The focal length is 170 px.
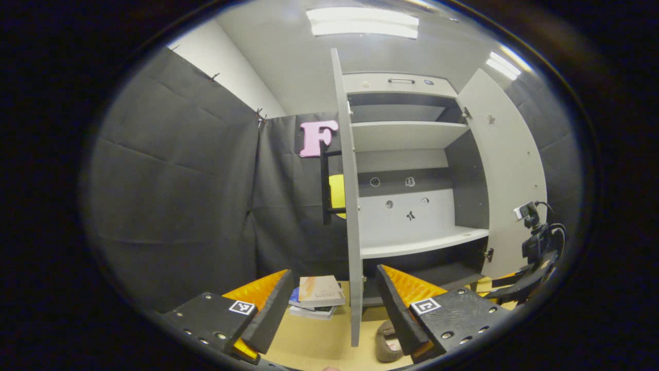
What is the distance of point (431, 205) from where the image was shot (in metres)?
0.681

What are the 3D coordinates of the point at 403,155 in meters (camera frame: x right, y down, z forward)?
(0.360, -0.180, 0.727)

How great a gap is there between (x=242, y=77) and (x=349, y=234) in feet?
8.830

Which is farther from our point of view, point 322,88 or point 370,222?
point 322,88

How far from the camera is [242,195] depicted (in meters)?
1.021

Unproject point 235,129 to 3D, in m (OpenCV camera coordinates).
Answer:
(-0.706, -0.501, 1.014)

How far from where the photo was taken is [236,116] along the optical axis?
1025 millimetres

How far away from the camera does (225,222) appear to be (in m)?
0.831

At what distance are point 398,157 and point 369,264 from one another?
0.580 metres

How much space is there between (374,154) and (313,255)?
79.7 cm

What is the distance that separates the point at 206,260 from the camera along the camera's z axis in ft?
2.023

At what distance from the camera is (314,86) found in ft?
8.232

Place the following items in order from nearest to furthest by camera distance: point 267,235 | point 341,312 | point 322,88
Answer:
point 341,312
point 267,235
point 322,88

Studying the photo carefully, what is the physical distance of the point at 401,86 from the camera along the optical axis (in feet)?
1.741

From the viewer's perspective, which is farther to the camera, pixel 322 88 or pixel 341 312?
pixel 322 88

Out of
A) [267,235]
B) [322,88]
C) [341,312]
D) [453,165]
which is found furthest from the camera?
[322,88]

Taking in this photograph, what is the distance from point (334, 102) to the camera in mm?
3017

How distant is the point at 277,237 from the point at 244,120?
1074mm

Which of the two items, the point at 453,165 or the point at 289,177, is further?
the point at 289,177

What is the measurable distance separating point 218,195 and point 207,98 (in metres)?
0.748

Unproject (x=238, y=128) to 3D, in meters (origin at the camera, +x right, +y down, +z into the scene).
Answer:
(-0.700, -0.522, 1.046)

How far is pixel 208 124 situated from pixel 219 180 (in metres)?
0.419

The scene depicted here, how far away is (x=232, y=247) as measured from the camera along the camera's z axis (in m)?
0.828
